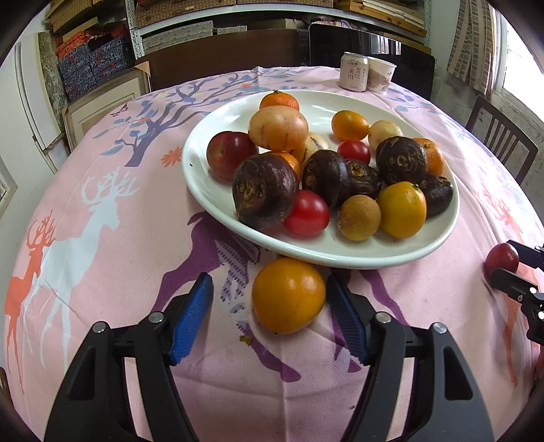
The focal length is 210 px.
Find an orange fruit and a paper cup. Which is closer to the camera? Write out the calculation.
Orange fruit: pixel (288, 292), depth ≈ 8.8 cm
Paper cup: pixel (380, 71), depth ≈ 31.9 cm
Depths: 8.8 < 31.9
Closer: orange fruit
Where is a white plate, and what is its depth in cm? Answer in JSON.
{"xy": [380, 251], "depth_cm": 11.9}
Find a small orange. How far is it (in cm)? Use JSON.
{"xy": [276, 99], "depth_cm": 20.1}
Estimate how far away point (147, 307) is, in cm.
11.2
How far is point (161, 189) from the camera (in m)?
0.18
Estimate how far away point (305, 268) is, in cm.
9.6
